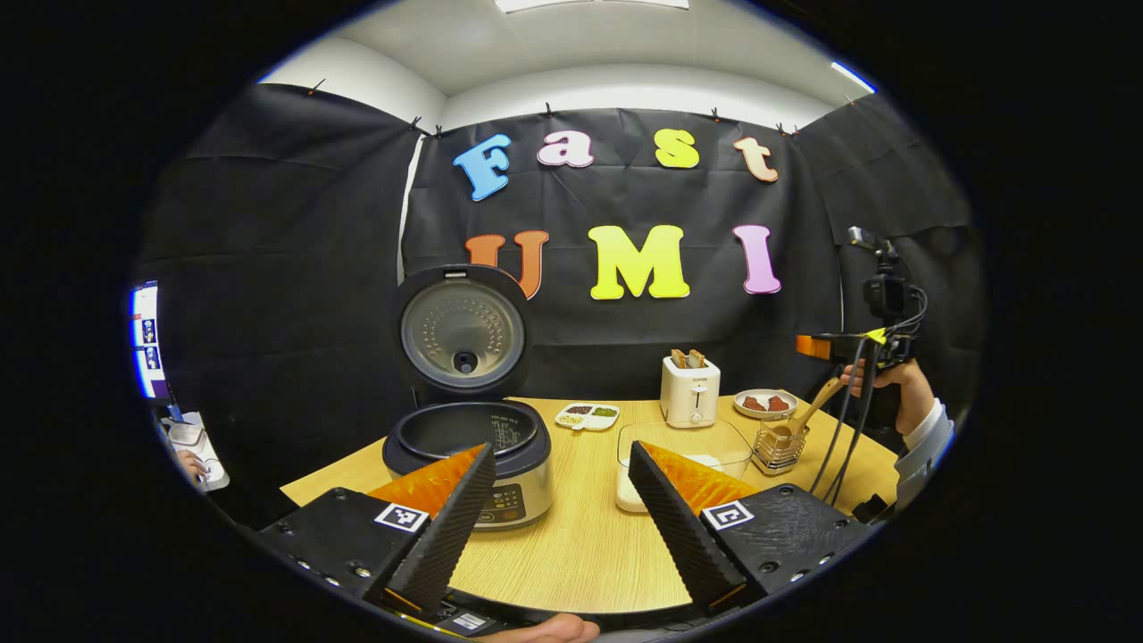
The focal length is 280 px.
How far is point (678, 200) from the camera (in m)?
0.873
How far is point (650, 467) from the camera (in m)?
0.111
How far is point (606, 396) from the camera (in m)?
0.937
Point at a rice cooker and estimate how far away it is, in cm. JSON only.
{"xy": [524, 473], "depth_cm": 26.7}
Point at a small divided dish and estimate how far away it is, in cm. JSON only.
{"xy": [587, 415], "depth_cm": 69.8}
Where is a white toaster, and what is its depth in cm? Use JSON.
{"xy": [689, 390], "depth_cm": 56.8}
